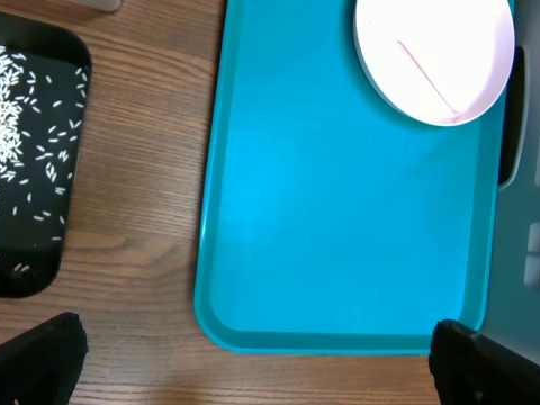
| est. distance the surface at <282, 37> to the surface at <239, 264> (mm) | 209 |
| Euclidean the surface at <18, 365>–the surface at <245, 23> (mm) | 318 |
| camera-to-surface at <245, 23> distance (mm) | 322 |
